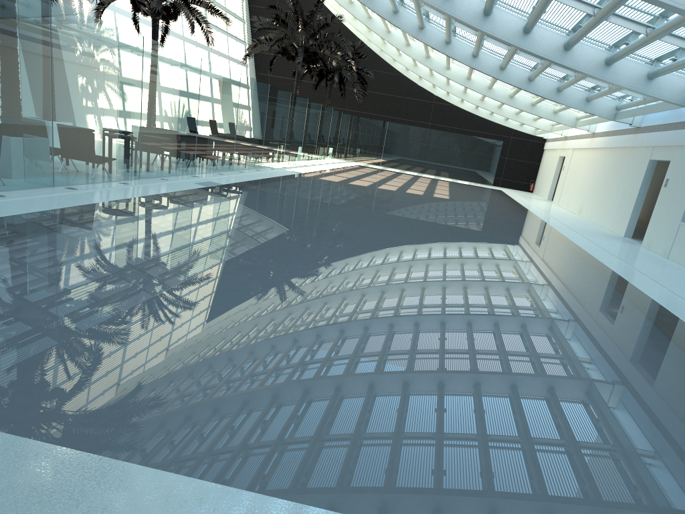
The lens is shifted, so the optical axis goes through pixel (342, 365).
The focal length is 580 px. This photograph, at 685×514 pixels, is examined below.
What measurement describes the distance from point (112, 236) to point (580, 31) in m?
9.73

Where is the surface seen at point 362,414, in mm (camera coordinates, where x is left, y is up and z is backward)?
(-123, -305, -3628)

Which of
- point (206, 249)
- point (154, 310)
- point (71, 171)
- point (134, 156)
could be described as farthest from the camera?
point (134, 156)

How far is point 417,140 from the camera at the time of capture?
35773mm

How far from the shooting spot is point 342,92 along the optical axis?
36.8 metres

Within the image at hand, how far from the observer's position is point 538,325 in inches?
251

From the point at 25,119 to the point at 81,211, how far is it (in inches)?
68.5

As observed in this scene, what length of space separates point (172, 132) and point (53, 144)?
14.0ft

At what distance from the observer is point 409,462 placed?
10.4ft

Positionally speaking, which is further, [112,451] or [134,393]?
[134,393]

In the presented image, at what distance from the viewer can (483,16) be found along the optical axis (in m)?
12.9

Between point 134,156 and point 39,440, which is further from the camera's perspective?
point 134,156

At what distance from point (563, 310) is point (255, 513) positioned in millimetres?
5834

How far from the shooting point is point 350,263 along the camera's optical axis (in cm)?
784

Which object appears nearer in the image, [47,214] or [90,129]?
[47,214]

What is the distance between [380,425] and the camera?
11.6 ft

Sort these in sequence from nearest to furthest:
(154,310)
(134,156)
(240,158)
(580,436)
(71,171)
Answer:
(580,436), (154,310), (71,171), (134,156), (240,158)

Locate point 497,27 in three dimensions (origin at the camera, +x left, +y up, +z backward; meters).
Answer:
(-3.42, 7.48, -12.90)

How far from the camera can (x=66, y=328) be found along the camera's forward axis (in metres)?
4.15

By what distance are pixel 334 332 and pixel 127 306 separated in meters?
1.73

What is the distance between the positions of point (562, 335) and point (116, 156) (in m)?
9.04

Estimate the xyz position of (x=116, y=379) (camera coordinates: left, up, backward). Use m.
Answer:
(1.37, -0.08, -3.54)

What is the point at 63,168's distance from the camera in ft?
31.6
